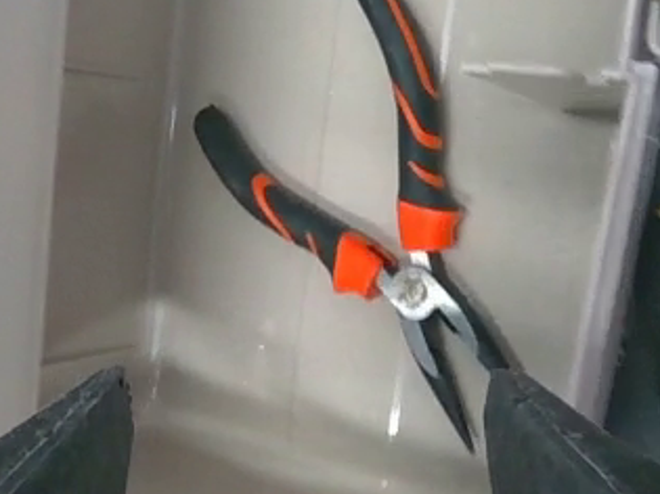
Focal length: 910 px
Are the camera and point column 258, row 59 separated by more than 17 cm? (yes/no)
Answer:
Yes.
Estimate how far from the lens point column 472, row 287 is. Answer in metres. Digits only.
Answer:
0.309
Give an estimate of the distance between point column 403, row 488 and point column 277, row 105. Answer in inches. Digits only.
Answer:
5.9
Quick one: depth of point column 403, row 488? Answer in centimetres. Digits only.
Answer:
32.8
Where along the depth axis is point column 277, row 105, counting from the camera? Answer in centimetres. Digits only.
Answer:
34.2
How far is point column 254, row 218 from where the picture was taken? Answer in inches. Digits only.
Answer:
13.3
